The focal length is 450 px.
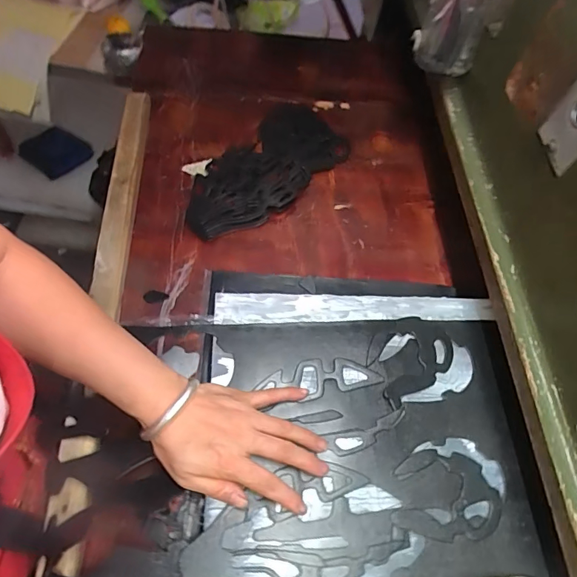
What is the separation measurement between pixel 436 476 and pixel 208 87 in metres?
0.628

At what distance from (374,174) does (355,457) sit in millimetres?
418

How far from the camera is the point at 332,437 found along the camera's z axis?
431 millimetres

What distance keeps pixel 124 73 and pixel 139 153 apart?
0.258m

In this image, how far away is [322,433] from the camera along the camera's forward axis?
43.2 cm

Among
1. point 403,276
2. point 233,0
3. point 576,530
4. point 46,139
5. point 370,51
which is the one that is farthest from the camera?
point 46,139

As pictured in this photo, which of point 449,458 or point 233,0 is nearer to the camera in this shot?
point 449,458

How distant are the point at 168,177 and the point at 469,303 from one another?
42.9 centimetres

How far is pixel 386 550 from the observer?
38.9 cm

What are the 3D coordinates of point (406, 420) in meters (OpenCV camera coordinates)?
(0.118, 0.133, 0.447)

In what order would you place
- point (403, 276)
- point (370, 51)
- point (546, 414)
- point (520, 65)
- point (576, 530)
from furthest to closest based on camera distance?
1. point (370, 51)
2. point (403, 276)
3. point (520, 65)
4. point (546, 414)
5. point (576, 530)

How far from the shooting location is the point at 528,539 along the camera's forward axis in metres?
0.406

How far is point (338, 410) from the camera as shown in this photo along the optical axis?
1.465 feet

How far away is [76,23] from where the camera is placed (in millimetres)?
969

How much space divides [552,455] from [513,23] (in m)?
0.468

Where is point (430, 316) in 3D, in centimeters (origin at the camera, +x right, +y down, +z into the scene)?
(16.2, 3.2, 51.0)

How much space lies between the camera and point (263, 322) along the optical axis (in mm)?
482

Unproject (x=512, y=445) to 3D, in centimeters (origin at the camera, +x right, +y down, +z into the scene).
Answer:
(22.3, 15.7, 44.6)

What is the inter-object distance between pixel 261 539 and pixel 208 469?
7.7 centimetres

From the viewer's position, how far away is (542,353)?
17.11 inches

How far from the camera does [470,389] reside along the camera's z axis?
473mm

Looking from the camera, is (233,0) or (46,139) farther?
(46,139)
